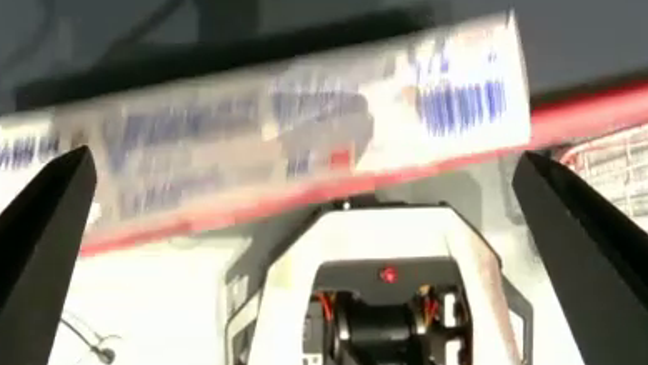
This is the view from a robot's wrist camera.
less depth (pixel <74, 30> vs pixel <587, 229>):
pixel <587, 229>
range to pixel <294, 165> (millimeters):
182
camera-to-pixel <67, 129> distance (millimeters):
170
